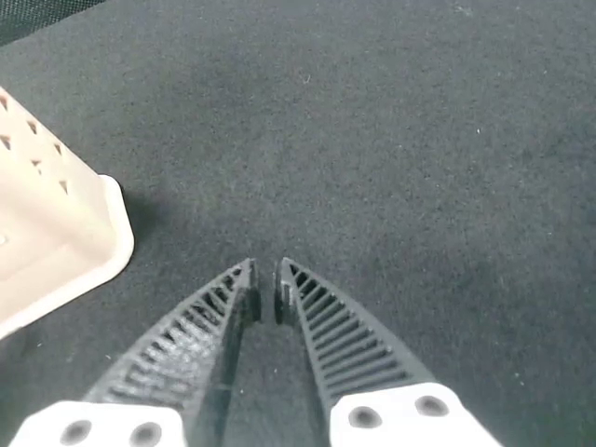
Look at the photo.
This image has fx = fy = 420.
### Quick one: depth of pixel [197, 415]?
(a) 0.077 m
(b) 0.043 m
(a)

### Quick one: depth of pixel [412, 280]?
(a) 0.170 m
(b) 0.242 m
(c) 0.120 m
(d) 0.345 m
(a)

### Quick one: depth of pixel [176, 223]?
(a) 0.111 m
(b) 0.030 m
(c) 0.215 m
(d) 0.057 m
(c)

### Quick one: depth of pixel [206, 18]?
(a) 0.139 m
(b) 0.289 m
(b)

